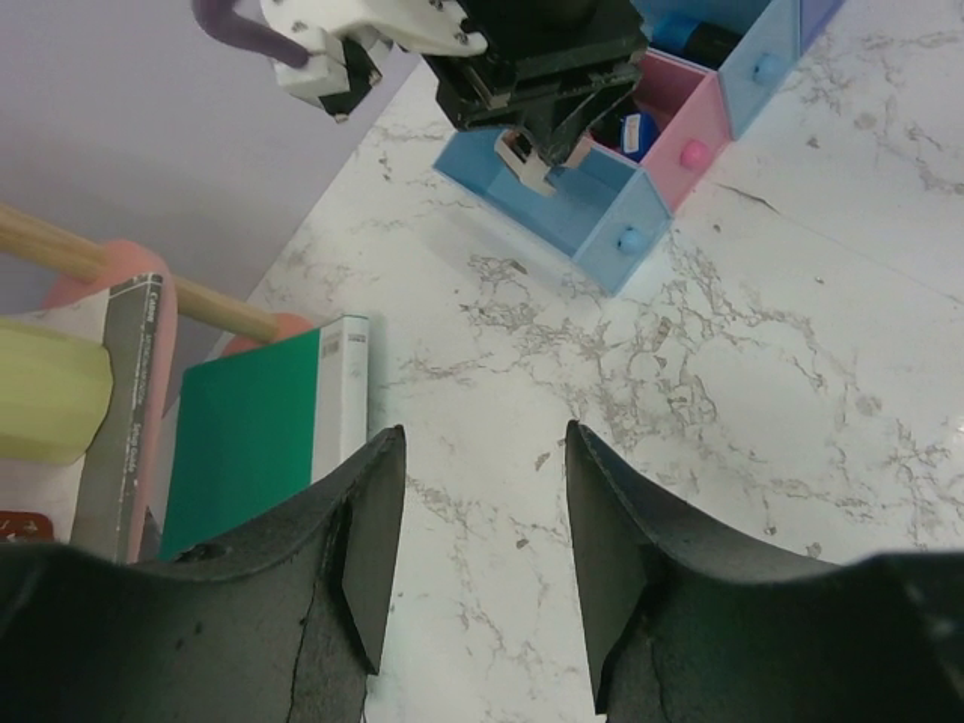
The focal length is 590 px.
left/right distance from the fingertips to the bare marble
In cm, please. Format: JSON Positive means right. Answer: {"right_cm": 18.4}
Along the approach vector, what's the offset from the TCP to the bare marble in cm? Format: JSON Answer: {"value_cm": 15.9}
